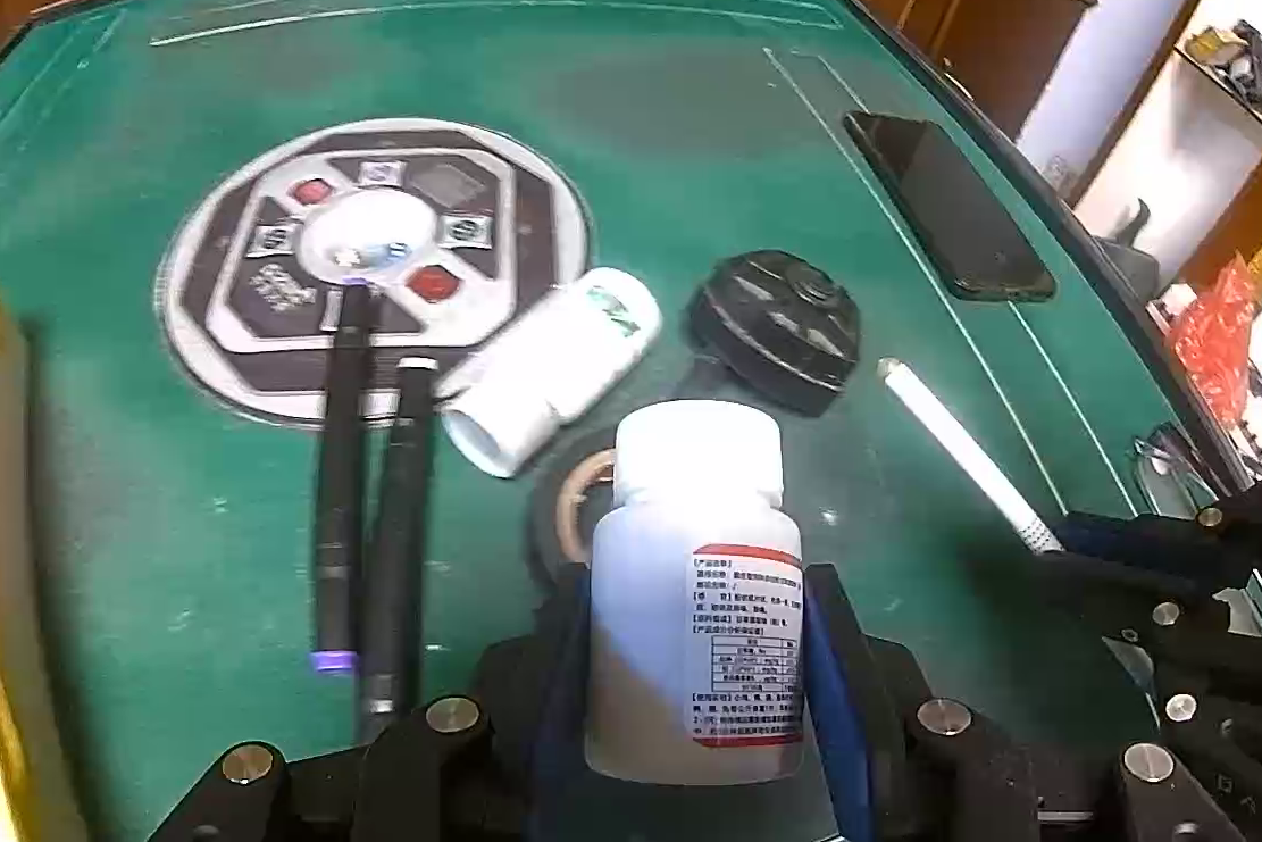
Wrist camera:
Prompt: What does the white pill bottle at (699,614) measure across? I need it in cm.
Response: 3.3 cm.

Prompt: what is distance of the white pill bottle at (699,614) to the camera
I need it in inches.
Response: 3.7 in.

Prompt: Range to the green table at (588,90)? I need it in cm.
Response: 37.7 cm.

